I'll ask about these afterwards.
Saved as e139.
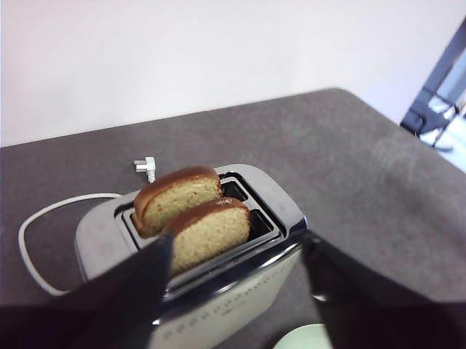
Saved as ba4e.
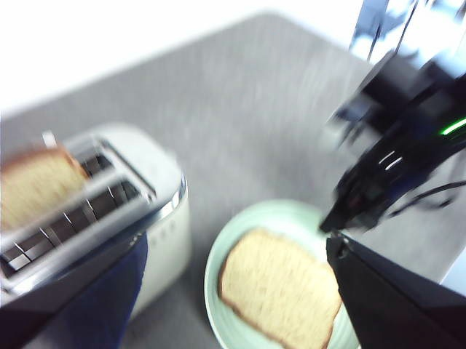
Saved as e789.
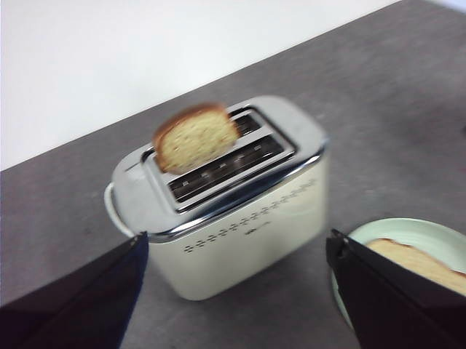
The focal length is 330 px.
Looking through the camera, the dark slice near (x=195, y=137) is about 392mm away.
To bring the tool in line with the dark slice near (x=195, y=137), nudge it left.
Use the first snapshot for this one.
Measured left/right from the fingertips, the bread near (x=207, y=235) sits 30mm to the left.
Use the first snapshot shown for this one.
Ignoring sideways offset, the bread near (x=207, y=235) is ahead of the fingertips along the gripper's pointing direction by 171mm.
